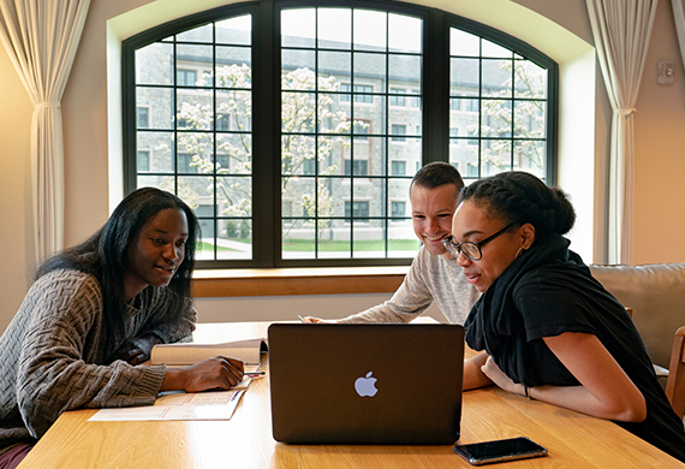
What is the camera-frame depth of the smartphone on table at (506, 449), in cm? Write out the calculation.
Edges: (461, 456), (542, 445)
True size parallel to the image plane: about 14.7 cm
Apparent size = sqrt((542 - 461)^2 + (456 - 445)^2) = 82 px
Focal length: about 530 px
Distance = focal length * true size / apparent size = 530 * 14.7 / 82 = 95.0 cm
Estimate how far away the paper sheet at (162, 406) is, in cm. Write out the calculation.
Edges: (99, 410), (236, 408)
True size parallel to the image plane: about 30.8 cm
Apparent size = sqrt((236 - 99)^2 + (410 - 408)^2) = 137 px
Distance = focal length * true size / apparent size = 530 * 30.8 / 137 = 119.2 cm
